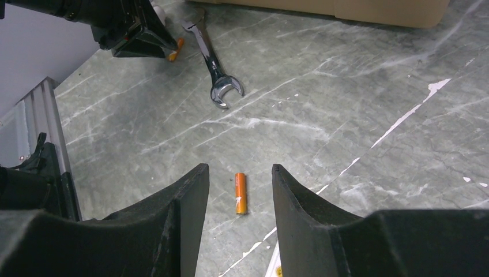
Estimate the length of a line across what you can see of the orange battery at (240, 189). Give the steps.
Real size ~ 4.3 cm
Edge pixels: (240, 172), (241, 214)
Apparent size = sqrt((241 - 240)**2 + (214 - 172)**2) = 42 px
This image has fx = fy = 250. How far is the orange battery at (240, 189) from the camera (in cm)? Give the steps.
Distance = focal length * real size / apparent size = 250 * 4.3 / 42 = 25.6 cm
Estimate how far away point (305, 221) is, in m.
0.064
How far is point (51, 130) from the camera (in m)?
0.453
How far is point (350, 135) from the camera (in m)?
0.251
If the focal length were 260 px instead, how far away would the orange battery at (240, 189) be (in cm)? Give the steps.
Distance = focal length * real size / apparent size = 260 * 4.3 / 42 = 26.6 cm
